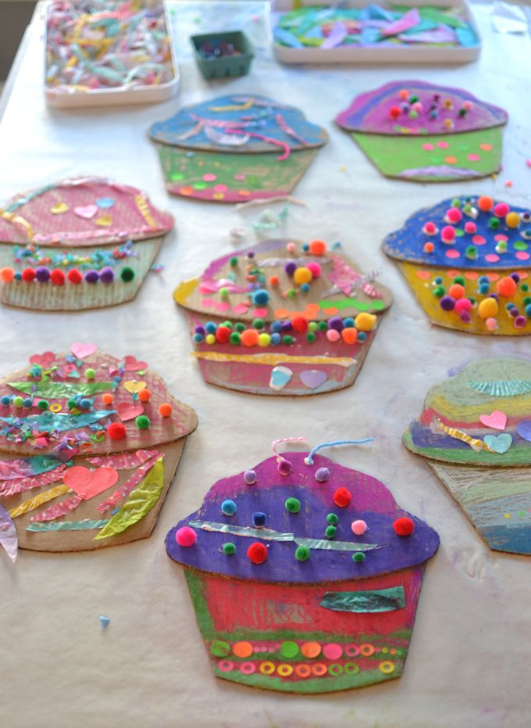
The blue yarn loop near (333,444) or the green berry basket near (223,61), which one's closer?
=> the blue yarn loop
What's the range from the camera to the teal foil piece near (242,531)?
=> approx. 109.5 centimetres
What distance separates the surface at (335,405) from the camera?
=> approx. 120.8 centimetres
